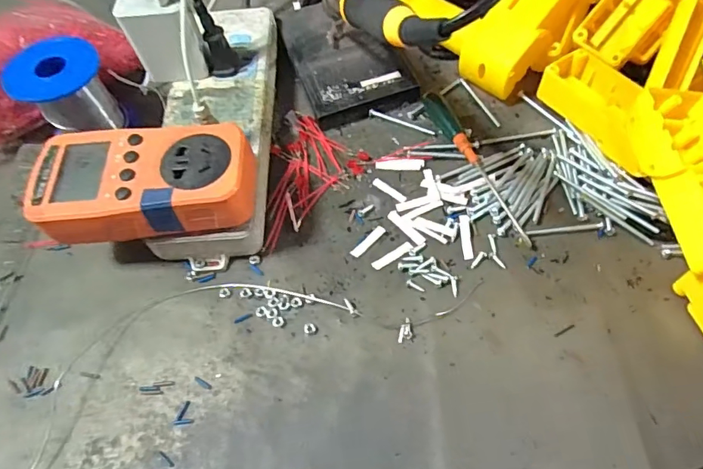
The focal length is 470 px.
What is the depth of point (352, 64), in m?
0.392
